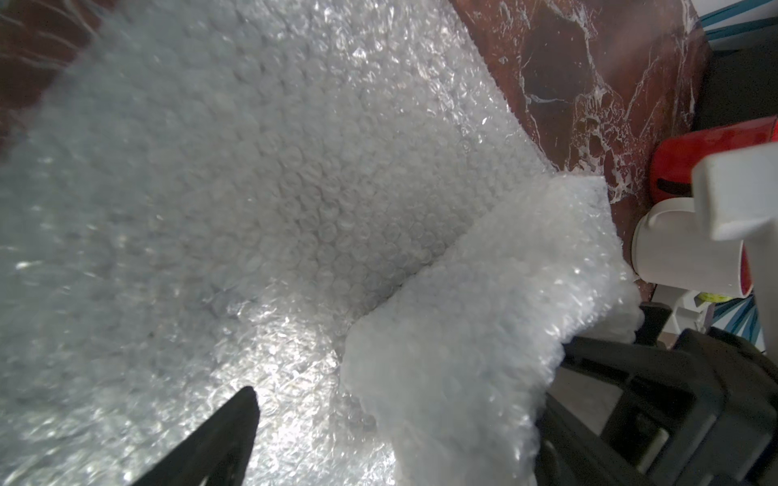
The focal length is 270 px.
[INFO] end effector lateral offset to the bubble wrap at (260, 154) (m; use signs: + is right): -0.057
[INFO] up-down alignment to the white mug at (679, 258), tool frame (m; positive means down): 0.056
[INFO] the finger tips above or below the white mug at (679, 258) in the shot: below
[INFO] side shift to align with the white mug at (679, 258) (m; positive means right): 0.309
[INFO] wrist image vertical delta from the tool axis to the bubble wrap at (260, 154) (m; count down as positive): -0.066
